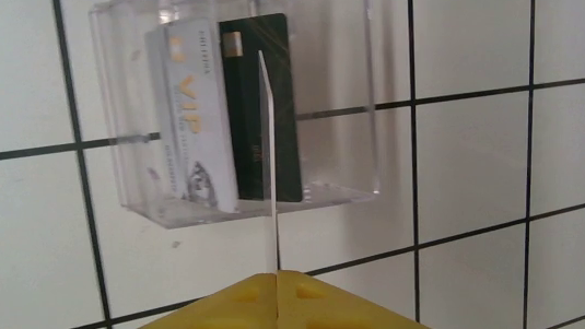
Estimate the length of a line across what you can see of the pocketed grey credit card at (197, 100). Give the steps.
Real size ≈ 8.5 cm
Endpoints: (188, 20), (211, 206)
Size in the image = sqrt((211 - 188)^2 + (206 - 20)^2) = 187 px
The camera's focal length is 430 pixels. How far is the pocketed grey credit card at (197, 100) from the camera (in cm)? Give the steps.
Distance = focal length * real size / size in the image = 430 * 8.5 / 187 = 19.5 cm
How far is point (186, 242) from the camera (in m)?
0.244
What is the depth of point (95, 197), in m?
0.225
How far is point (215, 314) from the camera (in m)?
0.072
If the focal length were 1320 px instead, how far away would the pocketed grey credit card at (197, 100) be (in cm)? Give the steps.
Distance = focal length * real size / size in the image = 1320 * 8.5 / 187 = 60.0 cm
